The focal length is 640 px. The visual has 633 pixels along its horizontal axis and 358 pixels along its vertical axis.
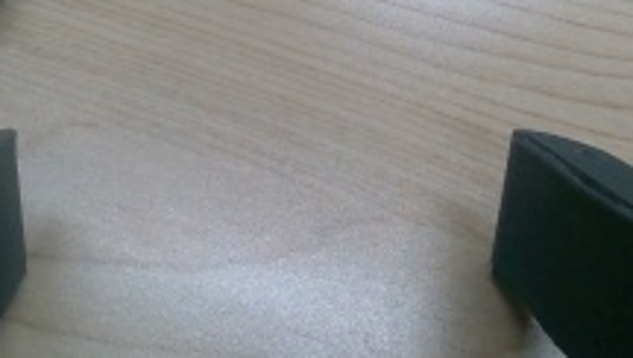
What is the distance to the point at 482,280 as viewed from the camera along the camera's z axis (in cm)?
10.9

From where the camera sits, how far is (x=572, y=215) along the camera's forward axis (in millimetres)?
78

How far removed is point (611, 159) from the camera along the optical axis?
8.3 cm

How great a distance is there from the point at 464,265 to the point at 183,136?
5.2cm

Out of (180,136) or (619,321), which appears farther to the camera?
(180,136)

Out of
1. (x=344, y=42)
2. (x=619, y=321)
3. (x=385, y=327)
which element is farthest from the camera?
(x=344, y=42)

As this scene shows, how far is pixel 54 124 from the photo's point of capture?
0.11 meters

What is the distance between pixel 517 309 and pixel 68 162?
7.7 cm

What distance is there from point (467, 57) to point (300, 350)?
0.07m

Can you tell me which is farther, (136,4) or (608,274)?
(136,4)

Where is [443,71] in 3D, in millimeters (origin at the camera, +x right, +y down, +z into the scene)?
(24, -21, 125)

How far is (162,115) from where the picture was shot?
113mm

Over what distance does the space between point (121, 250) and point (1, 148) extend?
0.100 ft

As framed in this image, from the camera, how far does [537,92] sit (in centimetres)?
12.6

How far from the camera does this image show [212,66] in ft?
0.39

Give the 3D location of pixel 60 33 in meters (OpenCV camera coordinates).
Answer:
(-0.050, -0.028, 0.117)

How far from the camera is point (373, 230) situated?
0.360 ft

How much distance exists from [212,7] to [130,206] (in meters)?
0.04

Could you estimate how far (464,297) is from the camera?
0.351 feet

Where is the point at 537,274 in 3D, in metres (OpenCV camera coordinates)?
(0.027, 0.012, 0.086)

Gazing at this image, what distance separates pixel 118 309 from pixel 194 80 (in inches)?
1.74

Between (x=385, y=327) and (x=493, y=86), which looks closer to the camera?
(x=385, y=327)

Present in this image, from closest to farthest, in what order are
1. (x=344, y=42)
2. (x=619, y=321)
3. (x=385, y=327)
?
(x=619, y=321)
(x=385, y=327)
(x=344, y=42)
